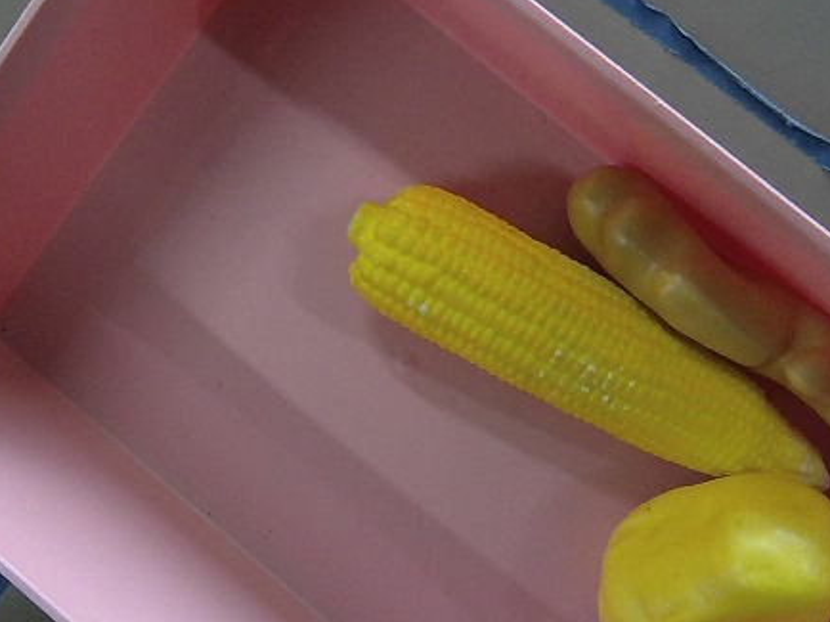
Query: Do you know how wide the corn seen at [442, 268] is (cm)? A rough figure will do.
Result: about 5 cm
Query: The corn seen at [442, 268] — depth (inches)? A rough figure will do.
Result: about 12 in
